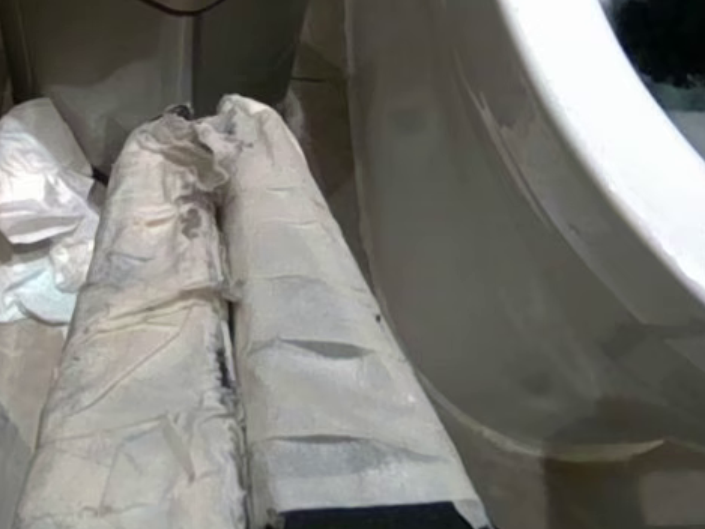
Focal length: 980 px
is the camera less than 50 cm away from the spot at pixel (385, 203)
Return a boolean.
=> False
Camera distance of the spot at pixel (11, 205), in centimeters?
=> 80.0
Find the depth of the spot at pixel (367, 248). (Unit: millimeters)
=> 929
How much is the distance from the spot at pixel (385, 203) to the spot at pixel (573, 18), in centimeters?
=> 44.7
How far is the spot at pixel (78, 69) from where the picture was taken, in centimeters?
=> 74.7
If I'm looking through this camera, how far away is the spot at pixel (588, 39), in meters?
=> 0.460
